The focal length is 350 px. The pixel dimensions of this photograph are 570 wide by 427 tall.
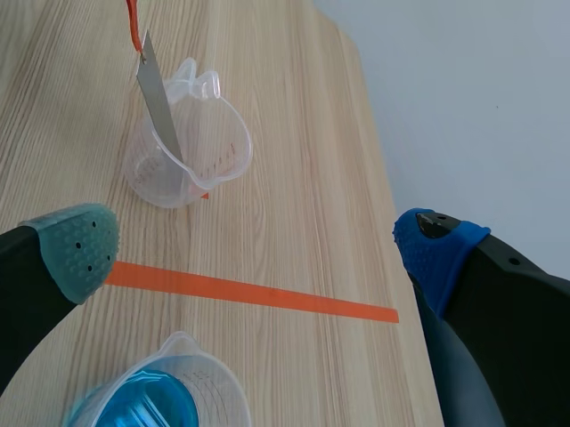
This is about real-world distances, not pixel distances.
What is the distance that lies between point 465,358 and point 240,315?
416mm

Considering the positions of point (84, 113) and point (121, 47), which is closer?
point (84, 113)

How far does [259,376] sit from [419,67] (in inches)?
36.24

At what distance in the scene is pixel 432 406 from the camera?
490 mm

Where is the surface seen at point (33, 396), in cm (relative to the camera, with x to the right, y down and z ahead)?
(-16.3, 11.7, 21.8)

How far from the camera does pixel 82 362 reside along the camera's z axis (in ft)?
0.79

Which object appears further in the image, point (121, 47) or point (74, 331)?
point (121, 47)

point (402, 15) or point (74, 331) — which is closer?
point (74, 331)

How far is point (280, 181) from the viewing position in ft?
1.50

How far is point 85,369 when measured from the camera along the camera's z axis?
0.792 feet

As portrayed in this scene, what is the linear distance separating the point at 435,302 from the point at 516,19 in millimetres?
991

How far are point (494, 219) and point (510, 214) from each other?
0.04m

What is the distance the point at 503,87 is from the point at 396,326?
0.72 m

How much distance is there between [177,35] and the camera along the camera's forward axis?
17.10 inches

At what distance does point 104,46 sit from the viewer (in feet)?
1.17

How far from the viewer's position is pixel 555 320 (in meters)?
0.06

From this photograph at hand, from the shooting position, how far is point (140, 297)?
28.5 centimetres

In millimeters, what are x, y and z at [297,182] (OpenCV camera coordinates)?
(9, -40, 481)

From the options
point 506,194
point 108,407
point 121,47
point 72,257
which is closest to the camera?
point 72,257

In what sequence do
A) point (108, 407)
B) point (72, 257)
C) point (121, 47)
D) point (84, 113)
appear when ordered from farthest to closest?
point (121, 47) > point (84, 113) > point (108, 407) > point (72, 257)

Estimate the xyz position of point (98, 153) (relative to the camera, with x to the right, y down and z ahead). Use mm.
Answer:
(-171, -52, 308)

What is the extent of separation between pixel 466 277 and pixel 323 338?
13.45 inches

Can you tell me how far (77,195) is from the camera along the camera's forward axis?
0.928ft
